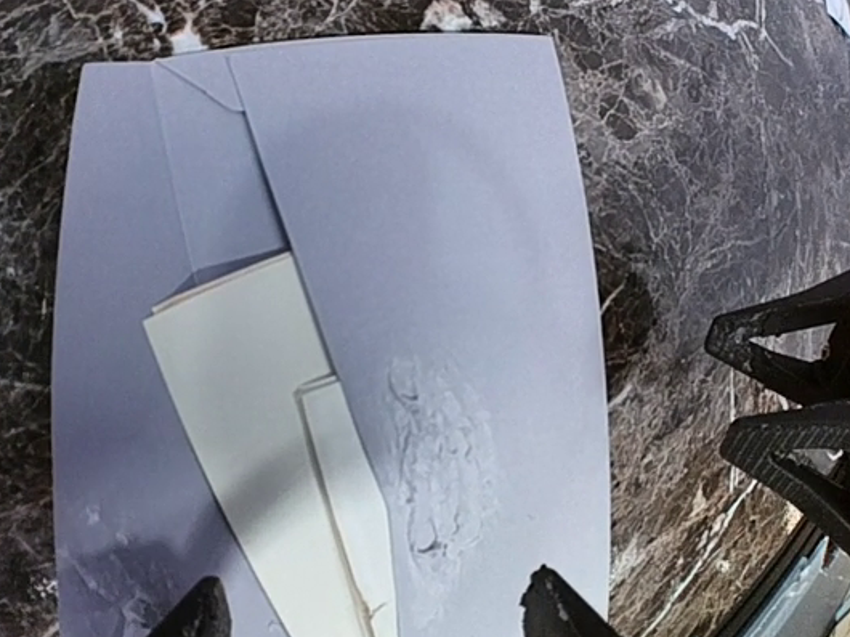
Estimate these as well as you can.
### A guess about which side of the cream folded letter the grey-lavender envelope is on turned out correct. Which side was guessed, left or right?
Right.

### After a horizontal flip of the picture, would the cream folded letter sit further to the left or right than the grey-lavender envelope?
Right.

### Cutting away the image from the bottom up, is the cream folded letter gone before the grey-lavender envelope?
Yes.

